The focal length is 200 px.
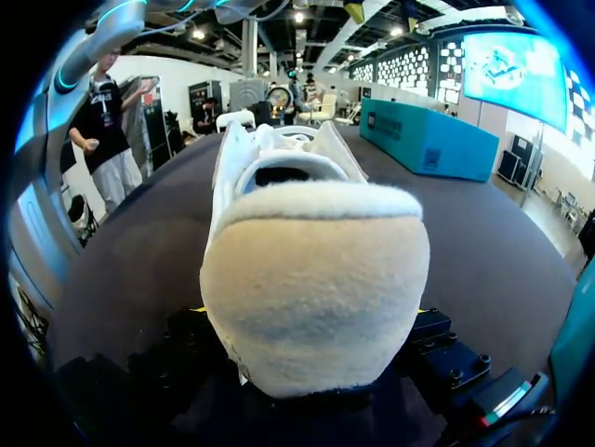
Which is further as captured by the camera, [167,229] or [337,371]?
[167,229]

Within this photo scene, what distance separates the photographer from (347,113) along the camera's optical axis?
14.556 feet

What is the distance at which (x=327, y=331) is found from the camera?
47 millimetres

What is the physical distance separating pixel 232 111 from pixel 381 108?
9.888 ft

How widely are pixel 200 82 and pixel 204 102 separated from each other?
1286 millimetres

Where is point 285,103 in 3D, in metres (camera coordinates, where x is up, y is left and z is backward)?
(2.001, 0.395, -2.663)

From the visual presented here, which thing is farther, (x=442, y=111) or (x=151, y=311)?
(x=442, y=111)

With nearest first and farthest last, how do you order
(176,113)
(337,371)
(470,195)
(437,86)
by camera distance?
(337,371), (470,195), (176,113), (437,86)

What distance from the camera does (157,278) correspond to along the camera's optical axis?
0.485 ft

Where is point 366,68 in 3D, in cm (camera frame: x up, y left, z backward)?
(521.9, -182.9, -459.3)

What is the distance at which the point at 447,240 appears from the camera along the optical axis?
0.20 m

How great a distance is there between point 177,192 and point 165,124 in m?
3.30

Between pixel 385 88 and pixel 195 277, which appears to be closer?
pixel 195 277

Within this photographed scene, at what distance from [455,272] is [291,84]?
3.47 m

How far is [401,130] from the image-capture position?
1.215 ft

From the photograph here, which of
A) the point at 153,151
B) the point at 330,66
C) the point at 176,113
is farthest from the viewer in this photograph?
the point at 330,66

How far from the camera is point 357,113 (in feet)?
12.34

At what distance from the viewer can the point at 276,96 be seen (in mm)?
2573

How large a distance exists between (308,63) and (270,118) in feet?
15.12

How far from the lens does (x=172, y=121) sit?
7.827ft

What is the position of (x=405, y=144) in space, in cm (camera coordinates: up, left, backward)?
(18.4, -20.9, -36.5)

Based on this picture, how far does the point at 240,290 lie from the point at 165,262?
183mm

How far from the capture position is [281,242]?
0.05 meters
